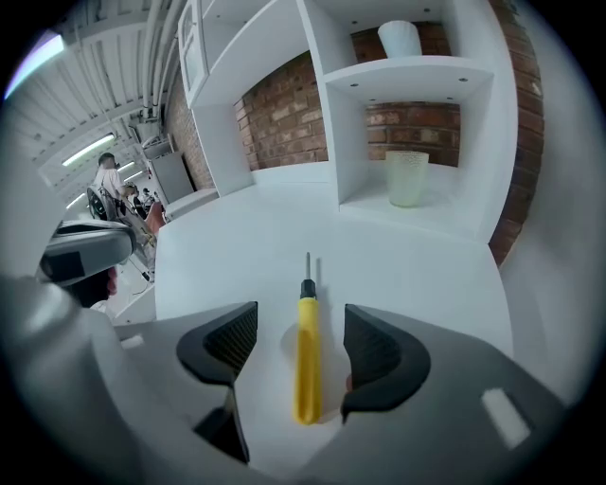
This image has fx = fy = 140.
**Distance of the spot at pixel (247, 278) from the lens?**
18.2 cm

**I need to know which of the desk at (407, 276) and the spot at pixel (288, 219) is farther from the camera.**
the spot at pixel (288, 219)

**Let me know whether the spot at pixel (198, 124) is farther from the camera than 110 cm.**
no

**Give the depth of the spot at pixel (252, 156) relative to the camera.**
84.4 cm

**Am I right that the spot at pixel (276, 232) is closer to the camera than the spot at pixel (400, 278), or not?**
no

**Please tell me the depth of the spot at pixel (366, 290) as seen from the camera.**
13.7 cm

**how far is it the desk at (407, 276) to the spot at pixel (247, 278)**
19.7 cm

